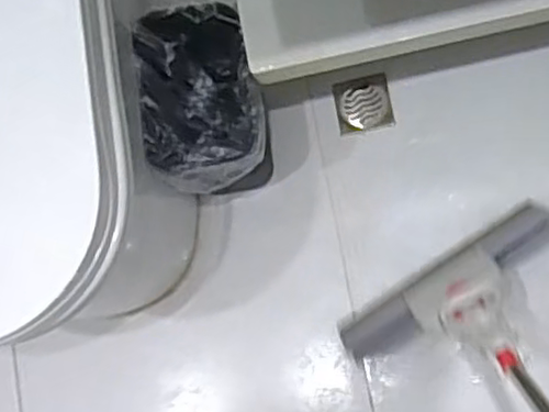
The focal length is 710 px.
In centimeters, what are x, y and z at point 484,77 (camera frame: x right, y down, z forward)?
(36.3, -22.3, 120.3)

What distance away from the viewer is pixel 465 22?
0.988m

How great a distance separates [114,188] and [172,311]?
1.429ft

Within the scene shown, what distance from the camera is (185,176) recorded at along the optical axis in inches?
40.78

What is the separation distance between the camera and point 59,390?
1260 mm

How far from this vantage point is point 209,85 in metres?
1.140

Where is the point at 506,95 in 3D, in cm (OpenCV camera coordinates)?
(39.9, -19.2, 119.2)

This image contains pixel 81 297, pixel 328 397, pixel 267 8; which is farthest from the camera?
pixel 328 397

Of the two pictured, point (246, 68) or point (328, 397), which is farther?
point (328, 397)

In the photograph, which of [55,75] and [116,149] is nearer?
[116,149]

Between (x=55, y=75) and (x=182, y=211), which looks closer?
(x=55, y=75)

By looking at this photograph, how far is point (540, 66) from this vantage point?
117.2 centimetres

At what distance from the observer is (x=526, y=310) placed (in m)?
1.132

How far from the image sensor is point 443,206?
1.205 metres

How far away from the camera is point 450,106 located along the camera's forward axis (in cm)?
122.3

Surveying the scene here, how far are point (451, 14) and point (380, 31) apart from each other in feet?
0.353

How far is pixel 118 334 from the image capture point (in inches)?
49.94

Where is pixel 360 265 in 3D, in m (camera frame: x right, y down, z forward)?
(0.146, 0.100, 1.191)

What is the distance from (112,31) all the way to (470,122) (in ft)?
1.975

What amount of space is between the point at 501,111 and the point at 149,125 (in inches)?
23.11

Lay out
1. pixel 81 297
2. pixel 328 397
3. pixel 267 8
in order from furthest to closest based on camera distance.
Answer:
1. pixel 328 397
2. pixel 267 8
3. pixel 81 297

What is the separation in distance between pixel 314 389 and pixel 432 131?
488 millimetres

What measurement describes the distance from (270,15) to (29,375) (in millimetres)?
730
